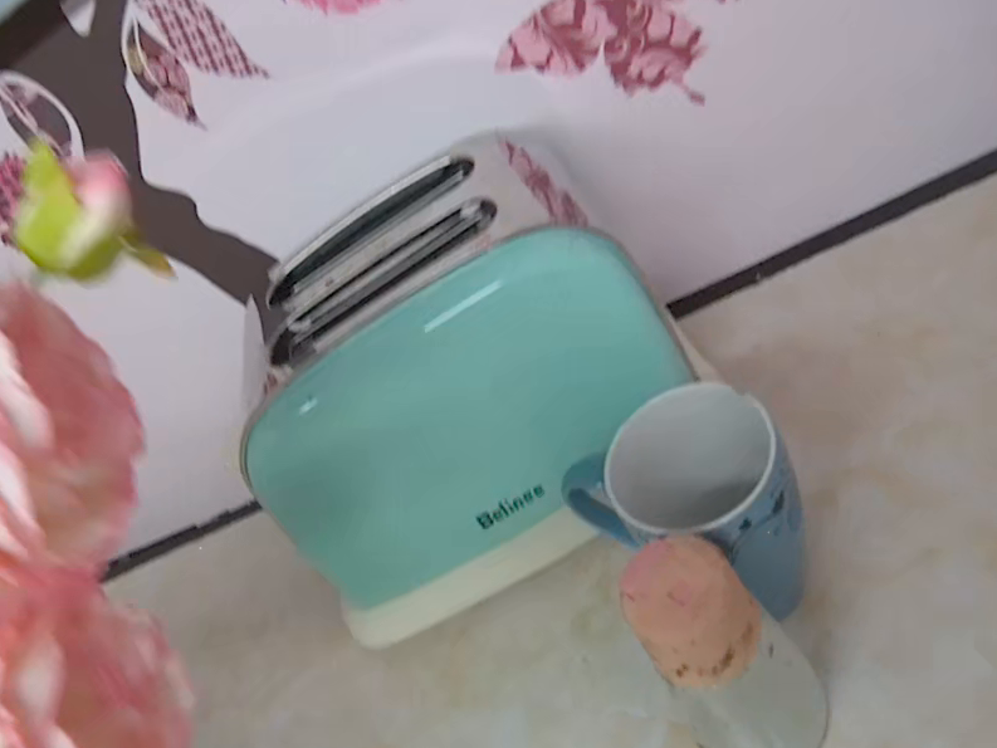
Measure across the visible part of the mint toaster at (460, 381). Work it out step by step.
Real size ≈ 24.0 cm
Opposite edges: (267, 512), (633, 265)
Size in pixels = √((633 - 267)² + (512 - 265)²) = 442 px
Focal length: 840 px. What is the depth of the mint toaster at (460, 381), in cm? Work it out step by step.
Depth = focal length · real size / size in pixels = 840 · 24.0 / 442 = 45.6 cm
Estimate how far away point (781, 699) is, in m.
0.361
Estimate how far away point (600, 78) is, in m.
0.566
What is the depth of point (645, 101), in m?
0.574
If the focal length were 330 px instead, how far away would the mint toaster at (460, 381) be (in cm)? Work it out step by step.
Depth = focal length · real size / size in pixels = 330 · 24.0 / 442 = 17.9 cm
